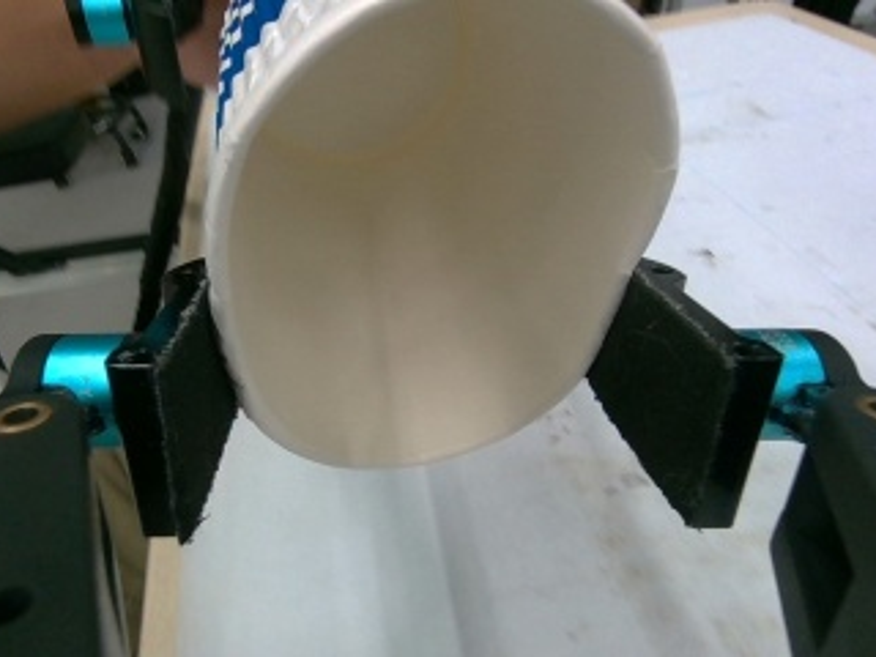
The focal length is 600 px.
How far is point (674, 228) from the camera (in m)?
0.314
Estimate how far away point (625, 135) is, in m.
0.083
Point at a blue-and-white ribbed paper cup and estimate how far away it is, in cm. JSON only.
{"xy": [444, 168], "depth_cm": 12.0}
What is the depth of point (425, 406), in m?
0.110
